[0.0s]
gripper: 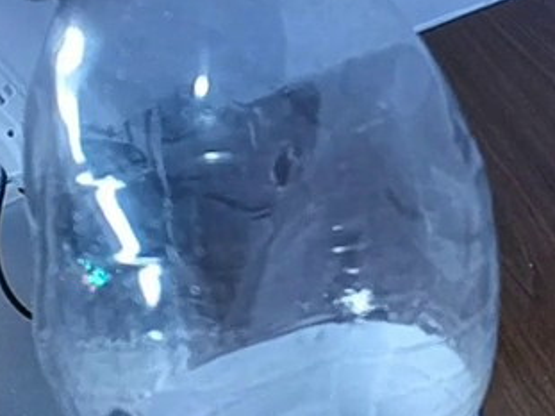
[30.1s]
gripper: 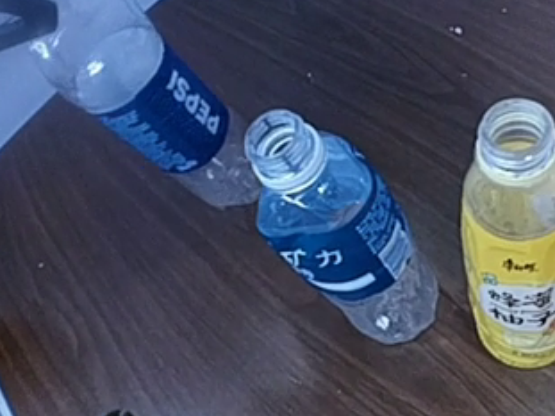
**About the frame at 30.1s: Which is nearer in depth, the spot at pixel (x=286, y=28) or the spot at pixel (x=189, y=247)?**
The spot at pixel (x=189, y=247).

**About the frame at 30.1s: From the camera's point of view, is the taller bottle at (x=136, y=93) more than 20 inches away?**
Nope.

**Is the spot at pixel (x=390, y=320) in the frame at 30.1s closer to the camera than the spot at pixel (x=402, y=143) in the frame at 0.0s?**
Nope.

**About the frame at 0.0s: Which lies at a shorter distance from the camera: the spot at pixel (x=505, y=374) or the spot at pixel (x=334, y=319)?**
The spot at pixel (x=334, y=319).

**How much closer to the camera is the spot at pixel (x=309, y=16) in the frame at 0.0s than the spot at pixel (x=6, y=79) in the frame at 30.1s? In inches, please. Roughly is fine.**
25 inches.

